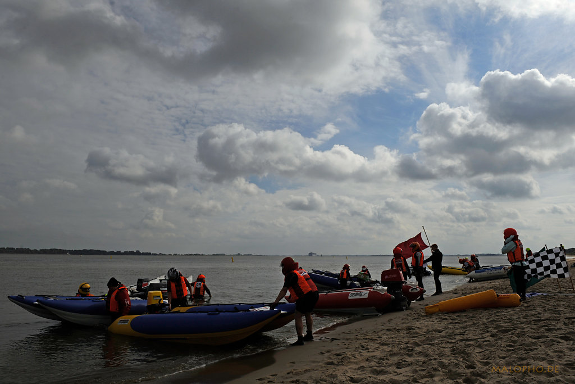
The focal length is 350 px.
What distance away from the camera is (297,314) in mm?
6844

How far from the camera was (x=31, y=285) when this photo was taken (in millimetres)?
25250

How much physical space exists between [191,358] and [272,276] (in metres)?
33.8

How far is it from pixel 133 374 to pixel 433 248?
9.76 metres

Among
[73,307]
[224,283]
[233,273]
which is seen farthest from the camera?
[233,273]

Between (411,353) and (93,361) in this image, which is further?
(93,361)

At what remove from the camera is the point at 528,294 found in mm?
8531

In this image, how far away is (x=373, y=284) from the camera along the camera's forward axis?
14867 mm

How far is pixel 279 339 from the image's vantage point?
8.22m

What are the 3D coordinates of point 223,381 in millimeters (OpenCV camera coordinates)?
(-991, 2916, 5438)

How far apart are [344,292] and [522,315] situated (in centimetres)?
538

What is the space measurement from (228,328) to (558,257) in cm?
768

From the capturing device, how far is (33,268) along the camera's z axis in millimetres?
50844

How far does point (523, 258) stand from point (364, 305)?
4346 mm

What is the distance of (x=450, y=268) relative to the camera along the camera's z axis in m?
30.7

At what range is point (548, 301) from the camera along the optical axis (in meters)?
7.48

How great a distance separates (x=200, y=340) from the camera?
304 inches

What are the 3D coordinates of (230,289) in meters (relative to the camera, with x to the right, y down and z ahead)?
(-3.82, 6.55, 23.64)

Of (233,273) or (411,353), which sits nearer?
(411,353)

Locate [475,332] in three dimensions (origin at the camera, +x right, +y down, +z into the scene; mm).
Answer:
(3084, 2305, 5793)

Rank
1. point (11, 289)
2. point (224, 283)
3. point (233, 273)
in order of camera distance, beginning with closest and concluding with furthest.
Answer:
point (11, 289) < point (224, 283) < point (233, 273)

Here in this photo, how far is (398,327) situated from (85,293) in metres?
9.91

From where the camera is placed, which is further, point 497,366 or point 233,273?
point 233,273
